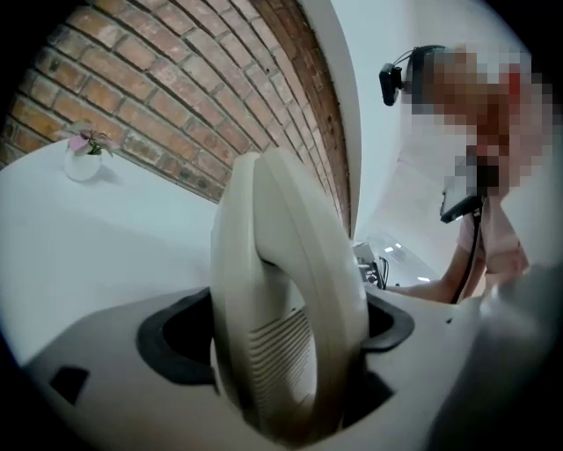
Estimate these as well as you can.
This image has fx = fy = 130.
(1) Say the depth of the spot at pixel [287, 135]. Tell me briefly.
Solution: From the lens, the spot at pixel [287, 135] is about 44.9 cm away.
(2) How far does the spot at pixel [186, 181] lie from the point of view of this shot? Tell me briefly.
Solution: In camera coordinates, the spot at pixel [186, 181] has a depth of 32.5 cm.
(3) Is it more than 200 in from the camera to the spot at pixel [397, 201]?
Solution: no
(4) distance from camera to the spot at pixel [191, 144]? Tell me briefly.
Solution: From the lens, the spot at pixel [191, 144] is about 27.8 cm away.
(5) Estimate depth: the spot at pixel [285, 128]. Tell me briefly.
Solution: Along the camera's viewing axis, the spot at pixel [285, 128] is 42.5 cm out.
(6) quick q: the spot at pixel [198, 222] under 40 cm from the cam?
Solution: yes
